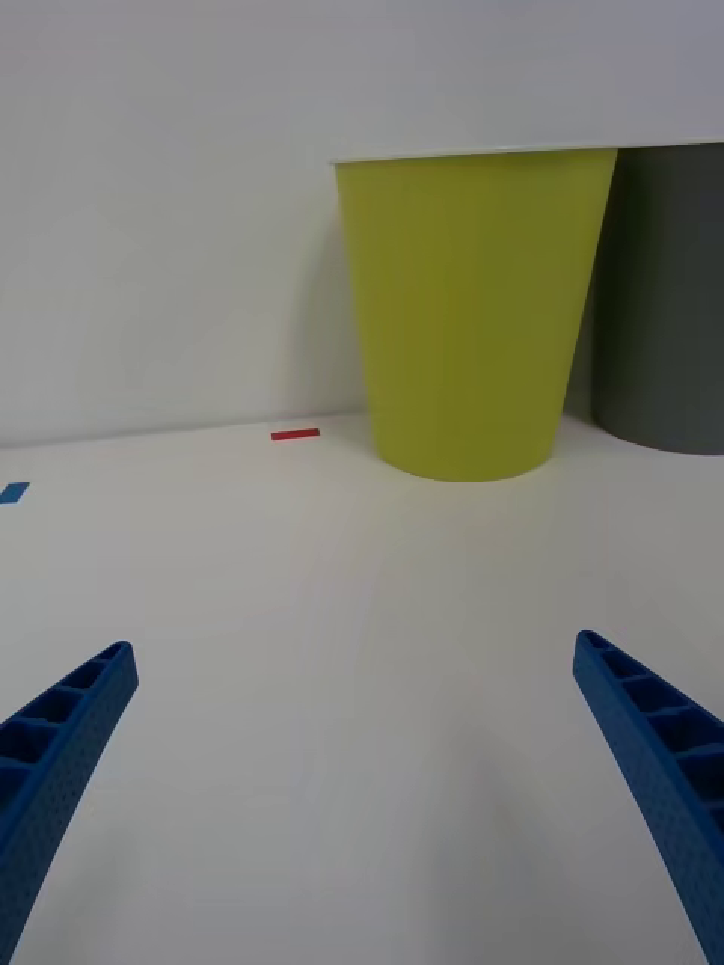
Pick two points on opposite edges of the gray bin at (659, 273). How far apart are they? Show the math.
Actual size: about 22.8 cm
Edges: (658, 148), (658, 448)
Size in the image = 448 - 148 = 300 px
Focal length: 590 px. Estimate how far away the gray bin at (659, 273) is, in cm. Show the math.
Depth = focal length * actual size / size in the image = 590 * 22.8 / 300 = 44.8 cm
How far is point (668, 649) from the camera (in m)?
0.296
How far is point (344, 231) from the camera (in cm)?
43.0
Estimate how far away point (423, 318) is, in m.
0.406
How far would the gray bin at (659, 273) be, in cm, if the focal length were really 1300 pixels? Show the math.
Depth = focal length * actual size / size in the image = 1300 * 22.8 / 300 = 98.8 cm
